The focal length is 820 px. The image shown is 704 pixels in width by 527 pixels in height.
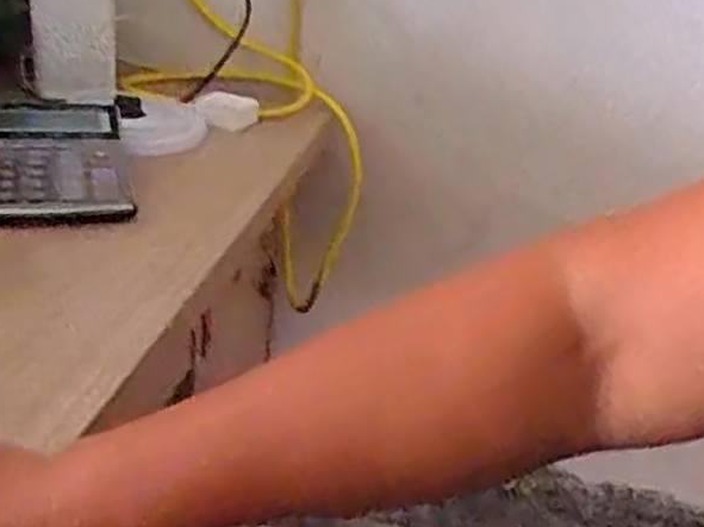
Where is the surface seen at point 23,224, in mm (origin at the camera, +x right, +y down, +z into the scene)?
(-250, -30, 610)

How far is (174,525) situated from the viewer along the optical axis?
0.31 meters

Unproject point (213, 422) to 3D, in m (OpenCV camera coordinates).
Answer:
(-0.054, 0.062, 0.313)

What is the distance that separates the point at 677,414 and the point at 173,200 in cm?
65.4

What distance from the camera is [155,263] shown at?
3.055 ft

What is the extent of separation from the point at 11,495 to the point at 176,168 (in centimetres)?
56.2

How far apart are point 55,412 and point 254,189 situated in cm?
56.0

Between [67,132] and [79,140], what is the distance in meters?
0.01

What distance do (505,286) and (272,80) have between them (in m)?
0.77

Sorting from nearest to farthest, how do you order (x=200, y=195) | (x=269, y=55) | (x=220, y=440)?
(x=220, y=440) → (x=200, y=195) → (x=269, y=55)

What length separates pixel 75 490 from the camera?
0.995 feet

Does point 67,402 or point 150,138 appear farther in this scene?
point 150,138

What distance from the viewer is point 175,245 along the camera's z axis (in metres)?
0.93

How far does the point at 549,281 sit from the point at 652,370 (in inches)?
1.92

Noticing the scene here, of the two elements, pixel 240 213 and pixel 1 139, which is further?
pixel 240 213

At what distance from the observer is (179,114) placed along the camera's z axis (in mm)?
836

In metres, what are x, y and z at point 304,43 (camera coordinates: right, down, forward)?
(-0.062, -0.282, 1.053)

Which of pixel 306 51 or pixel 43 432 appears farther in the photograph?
pixel 306 51

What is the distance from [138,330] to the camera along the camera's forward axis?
99.1cm

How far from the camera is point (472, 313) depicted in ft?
1.06

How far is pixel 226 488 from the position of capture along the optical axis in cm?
30.8

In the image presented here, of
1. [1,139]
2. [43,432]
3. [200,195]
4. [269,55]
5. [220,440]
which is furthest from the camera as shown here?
[269,55]

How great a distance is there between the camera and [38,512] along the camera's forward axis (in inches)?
11.71
